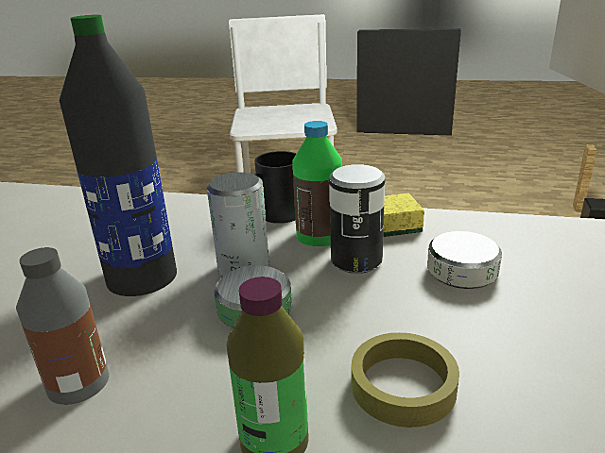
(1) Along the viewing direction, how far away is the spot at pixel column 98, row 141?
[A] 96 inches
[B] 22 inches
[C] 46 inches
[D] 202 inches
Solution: B
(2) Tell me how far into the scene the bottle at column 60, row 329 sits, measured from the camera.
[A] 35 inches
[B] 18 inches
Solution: B
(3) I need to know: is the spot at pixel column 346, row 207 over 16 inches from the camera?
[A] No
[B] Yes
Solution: B
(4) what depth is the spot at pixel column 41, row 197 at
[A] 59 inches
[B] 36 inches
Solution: B
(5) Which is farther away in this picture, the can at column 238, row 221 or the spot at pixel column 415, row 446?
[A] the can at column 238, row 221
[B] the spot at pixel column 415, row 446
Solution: A
